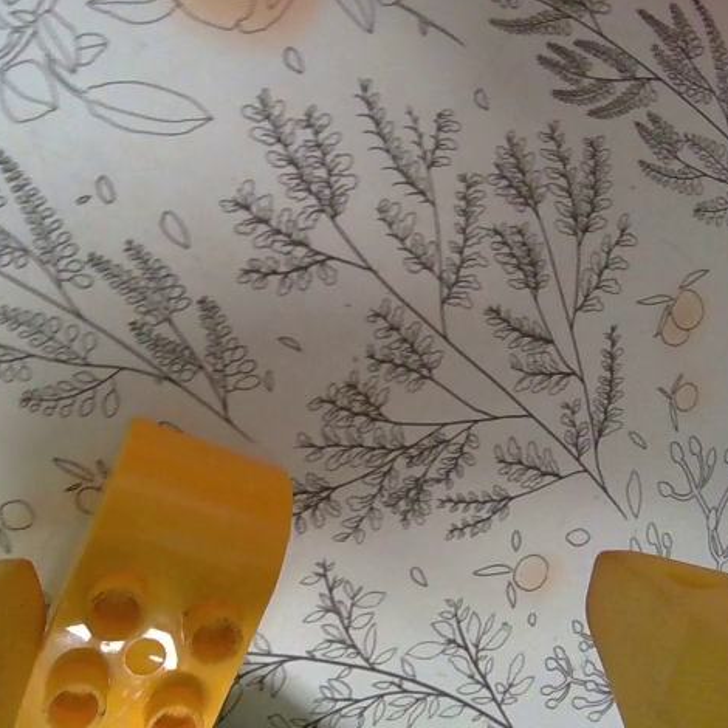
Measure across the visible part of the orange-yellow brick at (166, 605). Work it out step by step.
Real size ~ 3.1 cm
Opposite edges: (76, 568), (251, 640)
Apparent size = sqrt((251 - 76)**2 + (640 - 568)**2) = 189 px
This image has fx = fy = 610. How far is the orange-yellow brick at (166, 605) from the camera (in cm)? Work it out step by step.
Depth = focal length * real size / apparent size = 610 * 3.1 / 189 = 10.0 cm
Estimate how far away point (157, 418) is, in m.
0.111
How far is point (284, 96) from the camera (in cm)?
10.8
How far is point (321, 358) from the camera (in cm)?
11.7
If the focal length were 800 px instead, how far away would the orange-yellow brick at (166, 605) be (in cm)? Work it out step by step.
Depth = focal length * real size / apparent size = 800 * 3.1 / 189 = 13.1 cm
